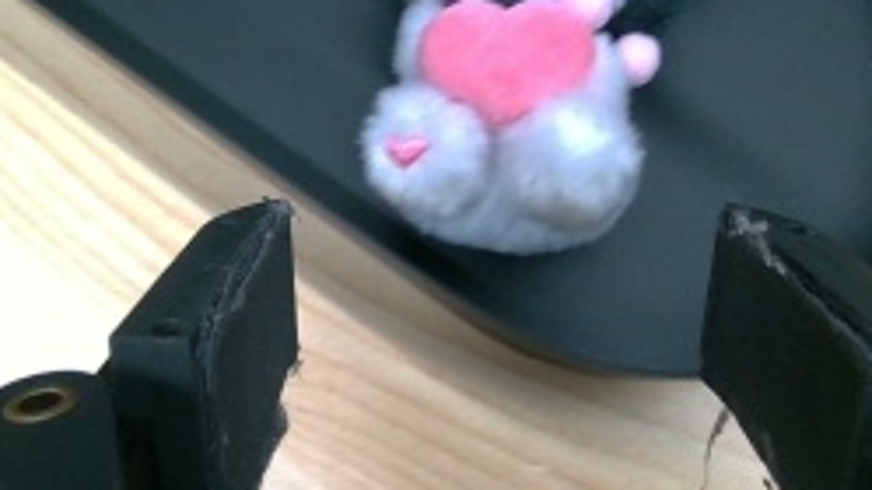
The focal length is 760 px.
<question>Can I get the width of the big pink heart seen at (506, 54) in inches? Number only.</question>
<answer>0.9</answer>
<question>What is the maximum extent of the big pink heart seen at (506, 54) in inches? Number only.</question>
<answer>1.2</answer>
